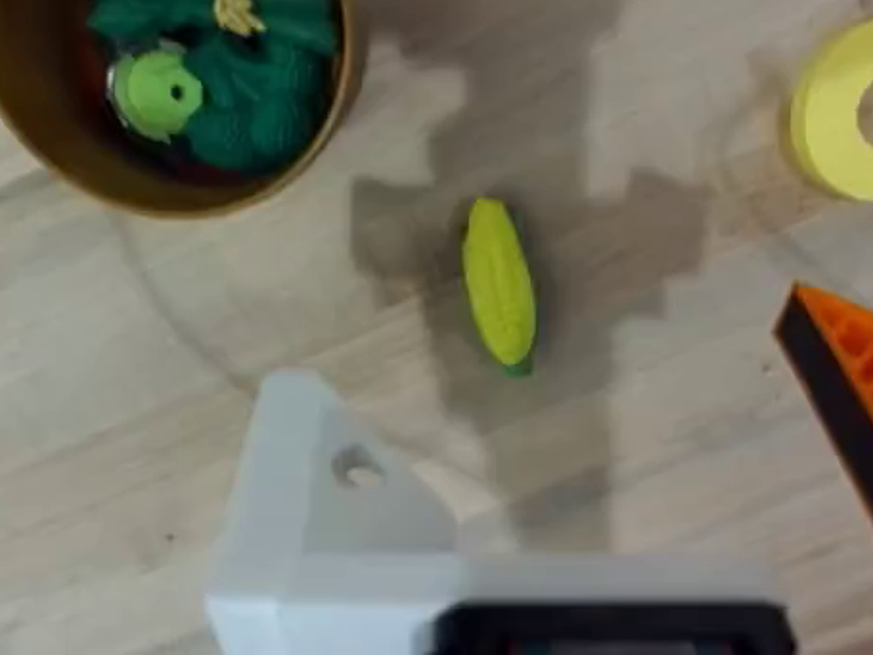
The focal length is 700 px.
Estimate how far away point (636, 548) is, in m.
0.406
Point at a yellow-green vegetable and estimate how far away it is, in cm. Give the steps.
Position in the image: (494, 269)
Edges: (468, 294), (531, 279)
Span in pixels = √((531 − 468)² + (294 − 279)²) = 65 px
True span ≈ 3.3 cm
Depth = focal length × true span / span in pixels = 700 × 3.3 / 65 = 35.5 cm
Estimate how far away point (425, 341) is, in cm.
38.2
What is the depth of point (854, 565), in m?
0.412
